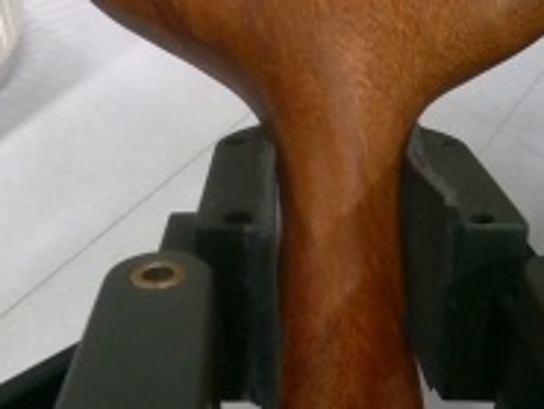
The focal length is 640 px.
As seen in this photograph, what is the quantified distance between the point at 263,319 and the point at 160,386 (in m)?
0.025

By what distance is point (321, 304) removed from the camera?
0.091m

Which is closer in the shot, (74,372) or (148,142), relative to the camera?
(74,372)

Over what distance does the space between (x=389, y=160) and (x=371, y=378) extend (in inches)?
1.24

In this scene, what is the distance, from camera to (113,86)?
286mm

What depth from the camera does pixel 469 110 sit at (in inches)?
12.44

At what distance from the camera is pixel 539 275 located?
7.6cm

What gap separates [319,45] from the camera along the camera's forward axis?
91 mm

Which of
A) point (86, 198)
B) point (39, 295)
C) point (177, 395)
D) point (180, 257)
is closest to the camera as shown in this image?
point (177, 395)

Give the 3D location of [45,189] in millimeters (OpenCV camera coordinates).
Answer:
(-86, -5, 246)

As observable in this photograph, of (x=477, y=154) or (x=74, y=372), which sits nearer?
(x=74, y=372)

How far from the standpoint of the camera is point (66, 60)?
0.955ft

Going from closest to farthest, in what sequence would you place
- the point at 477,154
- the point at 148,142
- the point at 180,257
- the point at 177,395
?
the point at 177,395 → the point at 180,257 → the point at 148,142 → the point at 477,154

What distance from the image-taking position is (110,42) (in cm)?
30.4

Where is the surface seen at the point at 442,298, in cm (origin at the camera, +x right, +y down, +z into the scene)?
(2.2, 1.2, 8.1)

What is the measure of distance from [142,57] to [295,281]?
9.09 inches

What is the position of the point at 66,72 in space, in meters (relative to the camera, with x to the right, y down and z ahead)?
(-0.090, -0.058, 0.287)

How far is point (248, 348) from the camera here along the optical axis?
8.2 centimetres

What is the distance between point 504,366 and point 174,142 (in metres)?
0.210

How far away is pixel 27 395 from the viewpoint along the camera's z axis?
2.84 inches

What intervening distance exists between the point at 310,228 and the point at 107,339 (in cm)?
3.8

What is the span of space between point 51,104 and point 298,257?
21.0 cm
